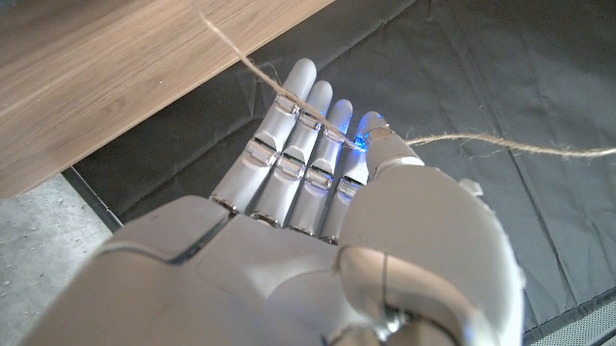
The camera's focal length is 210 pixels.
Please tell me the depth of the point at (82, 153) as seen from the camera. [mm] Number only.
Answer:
378
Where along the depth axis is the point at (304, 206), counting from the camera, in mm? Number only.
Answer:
111
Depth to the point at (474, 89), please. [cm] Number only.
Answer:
42.8
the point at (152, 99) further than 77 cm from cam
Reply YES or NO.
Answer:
NO
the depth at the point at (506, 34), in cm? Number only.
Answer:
41.9
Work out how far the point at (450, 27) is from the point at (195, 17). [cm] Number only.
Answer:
44.6
